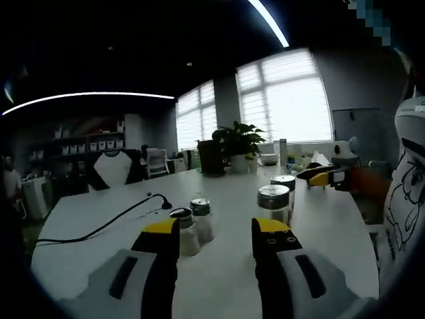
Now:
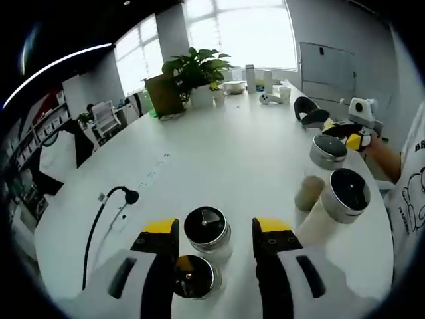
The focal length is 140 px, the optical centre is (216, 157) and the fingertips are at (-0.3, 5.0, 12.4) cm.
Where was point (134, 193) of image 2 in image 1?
[170, 203]
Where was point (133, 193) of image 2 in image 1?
[169, 203]
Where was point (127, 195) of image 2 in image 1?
[164, 203]
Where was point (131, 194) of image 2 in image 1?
[168, 203]
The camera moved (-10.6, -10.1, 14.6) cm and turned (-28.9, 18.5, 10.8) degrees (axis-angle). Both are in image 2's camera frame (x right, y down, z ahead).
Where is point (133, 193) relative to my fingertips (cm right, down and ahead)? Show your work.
Same point in image 1: (169, 203)
Lens distortion: noticeable, but triangulation still works here
Corrected for the turn = (169, 203) rotated by (28.9, -18.5, -10.8) degrees = (119, 146)
Shift in y = 146 - 193 = -47 px
Pixels from centre = 146 - 157 = -11 px
Depth = (focal length * move down - pixels from centre * move ahead) / shift = (140 * (-10.1) - (-11) * 14.6) / (-47) = (-1414 - (-160.6)) / (-47) = -1253.4 / (-47) = 26.7 cm
Right of the camera ≈ -18.9 cm
Down from the camera ≈ 8.1 cm
From the fingertips = (right, down, depth) - fingertips = (-18.9, 8.1, 26.7) - (-0.3, 5.0, 12.4) = (-18.6, 3.1, 14.3) cm
Between the fingers? no
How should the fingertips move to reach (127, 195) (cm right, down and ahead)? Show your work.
Same point in image 1: (164, 203)
Lens distortion: noticeable, but triangulation still works here
Corrected for the turn = (164, 203) rotated by (28.9, -18.5, -10.8) degrees = (113, 147)
Shift in y = 147 - 195 = -48 px
Pixels from centre = 147 - 157 = -10 px
Depth = (focal length * move down - pixels from centre * move ahead) / shift = (140 * (-10.1) - (-10) * 14.6) / (-48) = (-1414 - (-146)) / (-48) = -1268 / (-48) = 26.4 cm
Right of the camera ≈ -20.5 cm
Down from the camera ≈ 8.6 cm
From the fingertips = (right, down, depth) - fingertips = (-20.5, 8.6, 26.4) - (-0.3, 5.0, 12.4) = (-20.2, 3.6, 14.0) cm
Between the fingers? no
